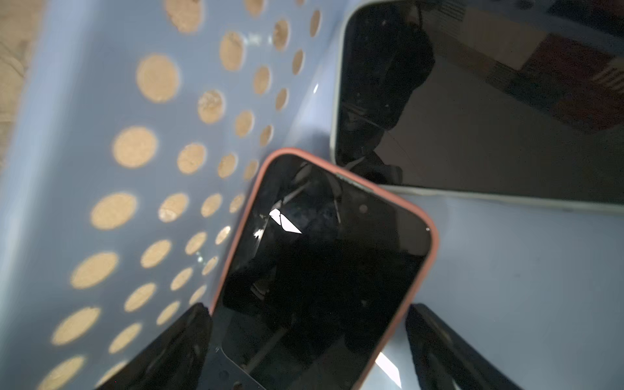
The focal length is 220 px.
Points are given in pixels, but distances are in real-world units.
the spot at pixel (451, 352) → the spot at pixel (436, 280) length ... 1.6 inches
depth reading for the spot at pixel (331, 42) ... 3.8 inches
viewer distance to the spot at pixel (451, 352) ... 2.7 inches
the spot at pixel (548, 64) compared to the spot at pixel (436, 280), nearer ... the spot at pixel (548, 64)
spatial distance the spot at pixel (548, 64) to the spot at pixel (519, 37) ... 0.6 inches
